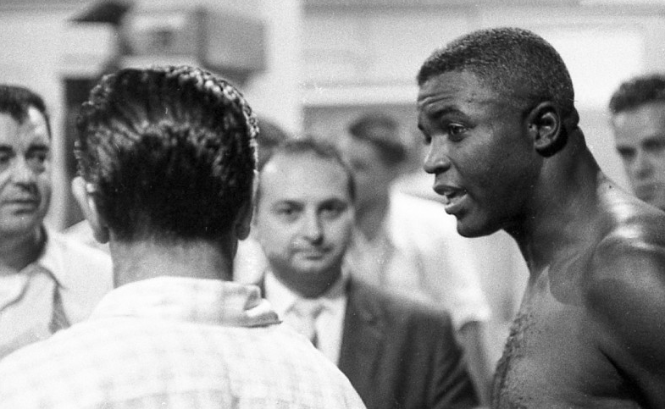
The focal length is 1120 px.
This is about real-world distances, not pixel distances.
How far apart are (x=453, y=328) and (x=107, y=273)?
758 mm

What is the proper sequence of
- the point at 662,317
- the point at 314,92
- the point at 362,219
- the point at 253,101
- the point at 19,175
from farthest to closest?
the point at 314,92
the point at 253,101
the point at 362,219
the point at 19,175
the point at 662,317

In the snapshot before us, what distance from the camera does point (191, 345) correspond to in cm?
114

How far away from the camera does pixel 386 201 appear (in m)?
3.96

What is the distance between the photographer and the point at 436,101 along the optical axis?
5.62 ft

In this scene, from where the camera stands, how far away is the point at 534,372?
5.36 ft

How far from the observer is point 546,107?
1680 millimetres

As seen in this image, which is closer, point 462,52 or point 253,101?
point 462,52

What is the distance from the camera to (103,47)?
19.1ft

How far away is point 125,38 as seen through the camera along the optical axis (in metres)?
4.17

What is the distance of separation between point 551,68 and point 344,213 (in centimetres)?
89

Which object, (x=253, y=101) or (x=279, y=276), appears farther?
(x=253, y=101)

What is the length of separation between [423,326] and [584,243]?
787 mm

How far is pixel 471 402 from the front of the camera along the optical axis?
235 cm

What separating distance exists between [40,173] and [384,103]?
376 cm

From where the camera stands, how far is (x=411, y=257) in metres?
3.85

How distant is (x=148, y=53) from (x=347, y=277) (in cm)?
195

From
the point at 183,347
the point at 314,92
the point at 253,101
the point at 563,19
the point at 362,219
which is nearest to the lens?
the point at 183,347

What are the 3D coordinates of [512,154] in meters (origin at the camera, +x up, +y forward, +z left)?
(0.08, 1.69, -0.27)

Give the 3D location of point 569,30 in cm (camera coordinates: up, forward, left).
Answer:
(47, 301, -64)

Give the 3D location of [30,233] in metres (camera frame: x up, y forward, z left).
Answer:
(-0.06, 2.38, 0.64)

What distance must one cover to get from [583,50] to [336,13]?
287 centimetres
